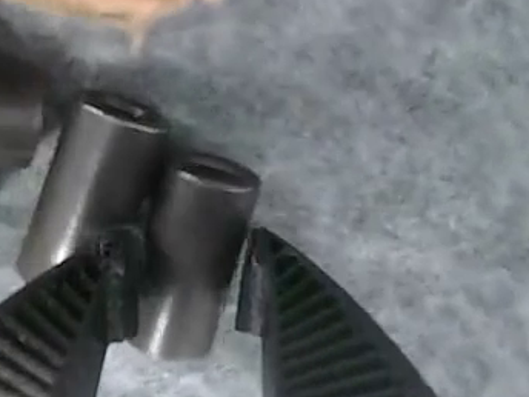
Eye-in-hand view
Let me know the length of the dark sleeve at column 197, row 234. 3.6 cm
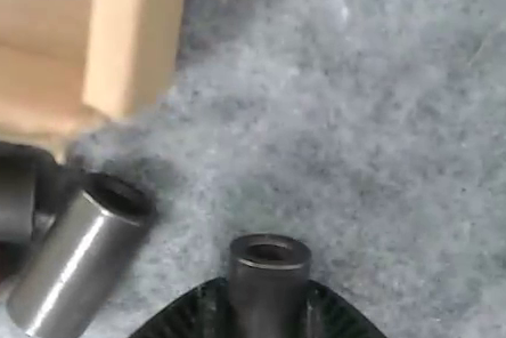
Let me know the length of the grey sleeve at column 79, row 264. 3.7 cm
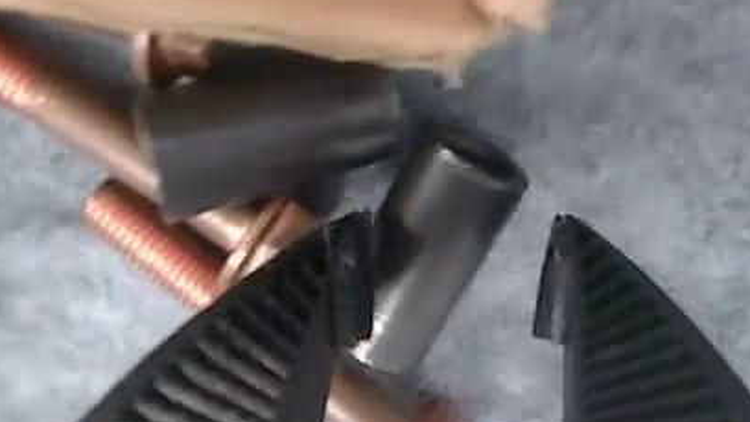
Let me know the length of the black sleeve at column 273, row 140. 3.4 cm
